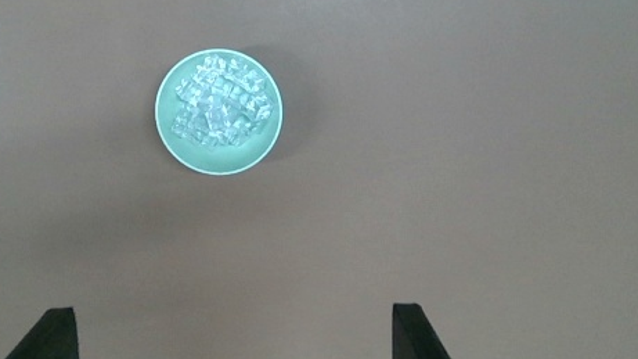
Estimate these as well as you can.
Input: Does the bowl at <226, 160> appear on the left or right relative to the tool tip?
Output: left
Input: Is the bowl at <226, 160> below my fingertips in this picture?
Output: no
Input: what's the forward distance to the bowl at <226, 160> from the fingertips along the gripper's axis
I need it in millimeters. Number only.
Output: 429
